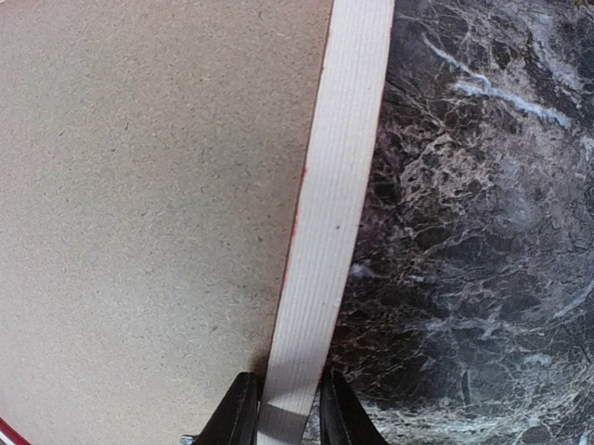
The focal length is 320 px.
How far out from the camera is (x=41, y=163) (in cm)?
10.4

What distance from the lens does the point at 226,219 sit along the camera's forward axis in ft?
0.32

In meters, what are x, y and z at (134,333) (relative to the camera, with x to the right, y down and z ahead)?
(-0.059, 0.042, 0.107)

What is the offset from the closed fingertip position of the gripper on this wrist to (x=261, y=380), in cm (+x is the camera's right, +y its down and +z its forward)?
(-1.0, 0.4, 0.9)

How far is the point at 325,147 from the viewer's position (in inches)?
3.05

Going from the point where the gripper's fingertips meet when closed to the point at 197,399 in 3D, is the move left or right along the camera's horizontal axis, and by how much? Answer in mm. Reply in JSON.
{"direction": "left", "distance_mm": 36}

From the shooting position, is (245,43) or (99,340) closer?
(245,43)

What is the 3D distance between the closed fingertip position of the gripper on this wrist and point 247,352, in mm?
18

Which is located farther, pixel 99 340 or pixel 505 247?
pixel 99 340

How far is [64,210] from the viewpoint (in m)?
0.10

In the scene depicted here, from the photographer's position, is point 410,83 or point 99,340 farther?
point 99,340

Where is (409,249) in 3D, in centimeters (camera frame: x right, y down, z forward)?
(3.7, 0.8, 9.3)

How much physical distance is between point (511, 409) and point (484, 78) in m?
0.13

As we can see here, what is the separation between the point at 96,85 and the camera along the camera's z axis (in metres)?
0.10

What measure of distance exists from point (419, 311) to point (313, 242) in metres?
0.05

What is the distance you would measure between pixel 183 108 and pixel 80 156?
0.05 m

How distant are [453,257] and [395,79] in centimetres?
5.8

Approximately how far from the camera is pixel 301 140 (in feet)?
0.30

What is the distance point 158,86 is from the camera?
0.304ft

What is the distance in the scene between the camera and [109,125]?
9.7cm

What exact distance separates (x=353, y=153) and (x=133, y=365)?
0.11 m

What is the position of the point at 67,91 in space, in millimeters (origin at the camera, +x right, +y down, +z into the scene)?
(-88, -53, 98)

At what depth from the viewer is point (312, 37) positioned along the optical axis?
0.09m

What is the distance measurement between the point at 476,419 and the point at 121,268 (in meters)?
0.15

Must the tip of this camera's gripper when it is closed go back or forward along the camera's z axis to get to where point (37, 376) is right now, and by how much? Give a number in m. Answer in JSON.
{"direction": "forward", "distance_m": 0.031}
